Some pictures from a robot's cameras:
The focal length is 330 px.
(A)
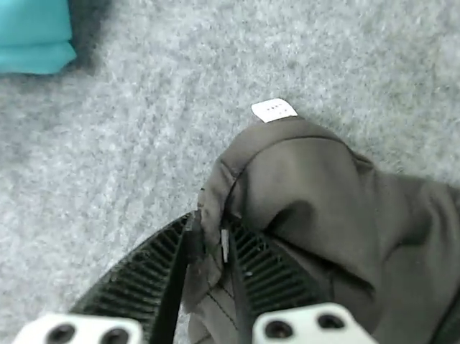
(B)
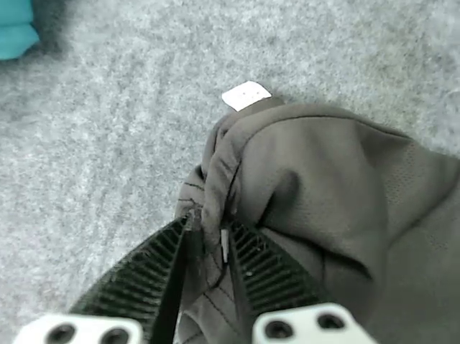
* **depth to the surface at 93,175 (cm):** 14
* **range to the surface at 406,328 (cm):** 14
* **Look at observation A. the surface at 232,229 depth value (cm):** 12
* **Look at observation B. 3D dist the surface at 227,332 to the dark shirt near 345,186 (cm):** 7
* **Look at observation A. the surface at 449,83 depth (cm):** 15
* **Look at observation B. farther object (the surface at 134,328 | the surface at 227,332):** surface at 227,332
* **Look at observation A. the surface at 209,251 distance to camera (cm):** 13
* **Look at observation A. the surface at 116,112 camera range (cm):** 15
